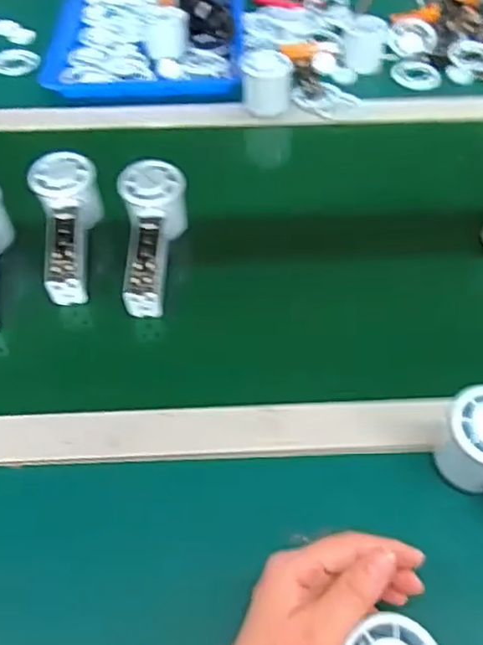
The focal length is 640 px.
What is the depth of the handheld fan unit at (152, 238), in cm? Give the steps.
Edge pixels: (150, 158), (158, 317)
True size ≈ 14.6 cm
Size in the image = √((158 − 150)² + (317 − 158)²) = 159 px
Depth = focal length × true size / size in the image = 640 × 14.6 / 159 = 58.8 cm
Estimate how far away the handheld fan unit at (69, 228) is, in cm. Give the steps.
Edge pixels: (58, 152), (83, 304)
True size ≈ 14.7 cm
Size in the image = √((83 − 58)² + (304 − 152)²) = 154 px
Depth = focal length × true size / size in the image = 640 × 14.7 / 154 = 61.1 cm
